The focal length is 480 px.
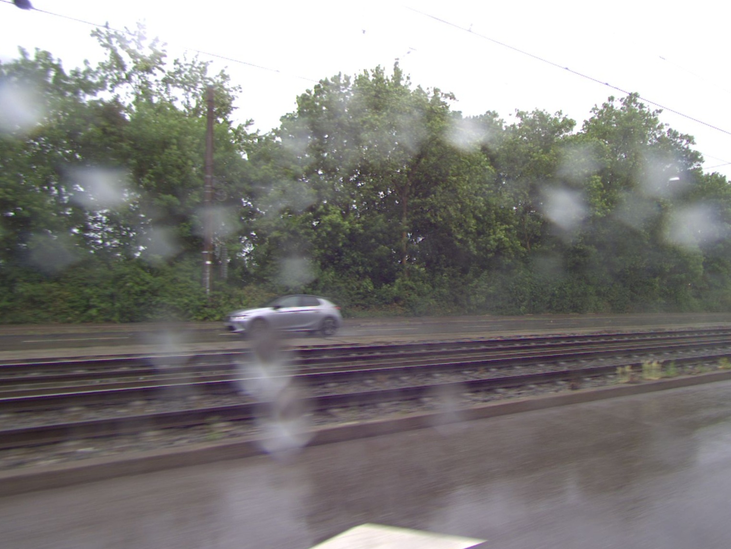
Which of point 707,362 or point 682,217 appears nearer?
point 707,362

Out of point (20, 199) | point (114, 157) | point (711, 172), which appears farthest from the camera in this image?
point (711, 172)

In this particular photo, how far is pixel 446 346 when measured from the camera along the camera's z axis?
1058 cm

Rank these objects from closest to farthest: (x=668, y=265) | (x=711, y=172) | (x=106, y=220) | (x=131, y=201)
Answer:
(x=131, y=201) < (x=106, y=220) < (x=668, y=265) < (x=711, y=172)

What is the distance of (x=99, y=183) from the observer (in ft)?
75.0

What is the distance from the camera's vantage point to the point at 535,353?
9.84 meters

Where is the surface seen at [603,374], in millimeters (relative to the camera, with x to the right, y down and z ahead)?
(4106, 1660, 8088)

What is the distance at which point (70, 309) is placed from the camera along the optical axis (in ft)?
68.1

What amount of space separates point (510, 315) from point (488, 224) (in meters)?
6.65

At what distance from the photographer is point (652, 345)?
1230 centimetres

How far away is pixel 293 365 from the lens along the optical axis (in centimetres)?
769

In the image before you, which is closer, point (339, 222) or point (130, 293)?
point (130, 293)

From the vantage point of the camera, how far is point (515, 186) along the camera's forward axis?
34.9 meters

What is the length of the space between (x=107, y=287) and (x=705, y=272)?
59225 millimetres

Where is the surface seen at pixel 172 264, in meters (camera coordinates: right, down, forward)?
(-9.78, -0.47, 24.19)

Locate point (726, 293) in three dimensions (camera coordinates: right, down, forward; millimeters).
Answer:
(40322, 2064, 52380)

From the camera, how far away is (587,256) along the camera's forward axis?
38472mm

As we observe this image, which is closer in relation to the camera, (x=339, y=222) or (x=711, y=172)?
(x=339, y=222)

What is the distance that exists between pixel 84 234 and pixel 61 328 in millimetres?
8733

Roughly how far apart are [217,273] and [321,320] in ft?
44.0

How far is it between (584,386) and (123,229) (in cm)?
2501

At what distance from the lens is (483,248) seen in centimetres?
3263

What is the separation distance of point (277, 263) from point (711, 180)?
53041 millimetres
